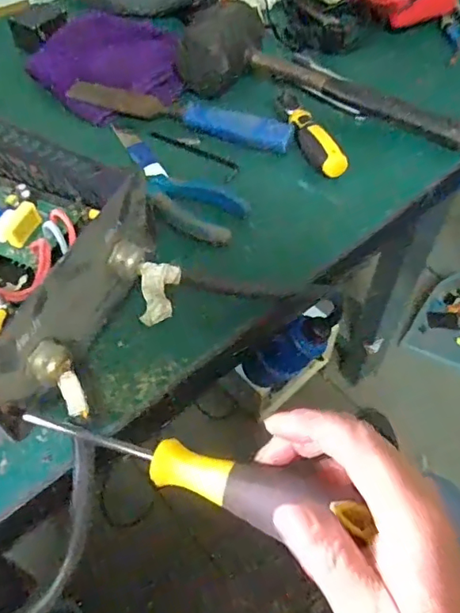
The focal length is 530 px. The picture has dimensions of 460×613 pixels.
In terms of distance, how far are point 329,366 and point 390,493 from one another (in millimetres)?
1034

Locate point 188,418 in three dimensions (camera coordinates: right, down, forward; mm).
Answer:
(-90, 244, 1148)

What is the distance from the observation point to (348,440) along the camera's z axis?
0.721 feet

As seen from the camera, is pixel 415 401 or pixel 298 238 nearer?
pixel 298 238

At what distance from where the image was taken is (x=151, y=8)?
24.42 inches

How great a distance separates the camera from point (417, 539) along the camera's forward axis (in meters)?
0.21

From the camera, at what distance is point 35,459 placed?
1.085 feet

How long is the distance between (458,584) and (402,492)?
0.04 metres

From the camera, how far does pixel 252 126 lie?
495mm

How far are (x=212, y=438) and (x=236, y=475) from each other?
922 mm

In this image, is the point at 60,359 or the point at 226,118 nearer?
the point at 60,359

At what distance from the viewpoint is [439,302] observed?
138.0 cm

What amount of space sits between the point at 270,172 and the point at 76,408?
278 millimetres

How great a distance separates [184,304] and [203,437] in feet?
2.61

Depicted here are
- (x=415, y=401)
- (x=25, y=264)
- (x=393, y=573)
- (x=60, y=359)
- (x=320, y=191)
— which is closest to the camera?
(x=393, y=573)

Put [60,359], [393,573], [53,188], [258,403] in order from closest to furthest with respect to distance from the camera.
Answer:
1. [393,573]
2. [60,359]
3. [53,188]
4. [258,403]

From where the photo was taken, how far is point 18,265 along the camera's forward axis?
13.79 inches

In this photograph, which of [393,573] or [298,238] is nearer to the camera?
[393,573]

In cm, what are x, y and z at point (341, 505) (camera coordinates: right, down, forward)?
(4.9, 8.8, 23.4)

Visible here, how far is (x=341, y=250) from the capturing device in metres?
0.42

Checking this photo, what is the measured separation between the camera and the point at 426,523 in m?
0.21

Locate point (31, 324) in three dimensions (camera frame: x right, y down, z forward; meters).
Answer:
(-0.110, 0.010, 0.292)

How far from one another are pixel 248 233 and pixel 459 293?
3.687 ft
